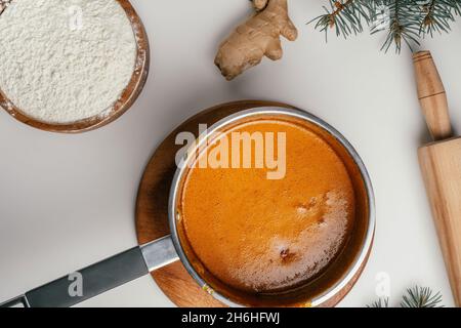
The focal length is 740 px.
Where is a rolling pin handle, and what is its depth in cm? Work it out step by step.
Pixel: (432, 96)
Edge pixels: (420, 51), (443, 138)
Apparent size = √((443 - 420)² + (138 - 51)²) = 90 px
True size ≈ 7.9 cm
Depth = focal length · true size / apparent size = 740 · 7.9 / 90 = 65.0 cm
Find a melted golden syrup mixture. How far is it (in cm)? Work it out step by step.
Pixel: (270, 213)
Edge pixels: (195, 254), (346, 172)
Apparent size = √((346 - 195)² + (254 - 172)²) = 172 px
True size ≈ 14.4 cm
Depth = focal length · true size / apparent size = 740 · 14.4 / 172 = 62.0 cm
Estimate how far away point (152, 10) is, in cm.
66.1
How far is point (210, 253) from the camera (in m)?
0.619
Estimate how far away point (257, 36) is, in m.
0.635
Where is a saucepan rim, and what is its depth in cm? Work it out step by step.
Pixel: (295, 115)
Edge pixels: (170, 195), (373, 205)
Apparent size = √((373 - 170)² + (205 - 195)²) = 203 px
True size ≈ 16.4 cm
Depth = focal length · true size / apparent size = 740 · 16.4 / 203 = 59.8 cm
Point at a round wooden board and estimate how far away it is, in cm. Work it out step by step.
Pixel: (159, 209)
Edge pixels: (183, 123), (185, 305)
Apparent size = √((185 - 183)² + (305 - 123)²) = 182 px
True size ≈ 15.9 cm
Depth = focal length · true size / apparent size = 740 · 15.9 / 182 = 64.6 cm
